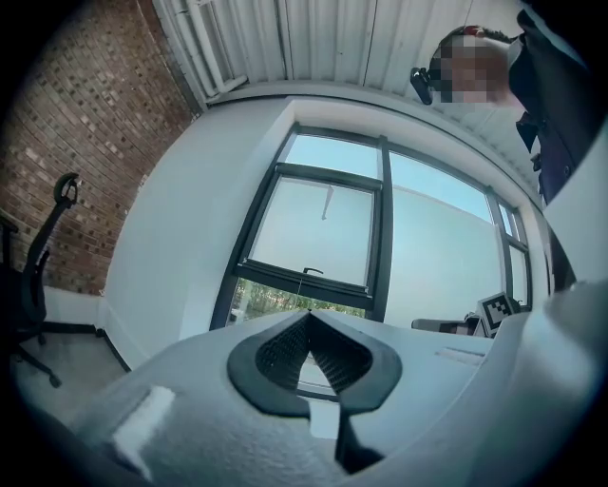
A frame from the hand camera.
- How far apart, point to point, are the spot at pixel [245, 110] and the spot at pixel [180, 185]? Use mm.
= 923
- How far apart, point to point, are the spot at pixel [313, 184] and the spot at pixel [419, 216]? Use mm.
= 894
- How far apart, point to point, are the spot at pixel [300, 193] and the spot at pixel [364, 210]? Use mm.
= 495
- From the camera, how far is the spot at pixel [180, 185]? Use mm.
= 745
- How far is the spot at pixel [364, 210] from me, looking through this camera? Use mm.
= 1002
- which one closer to camera, the spot at pixel [222, 293] or the spot at pixel [313, 184]?
= spot at pixel [222, 293]
- Can you tell how far the spot at pixel [245, 110] is from the camera? Use mm.
= 1016
- In this picture, how far from the camera is the spot at pixel [419, 216]? Use mm.
= 959
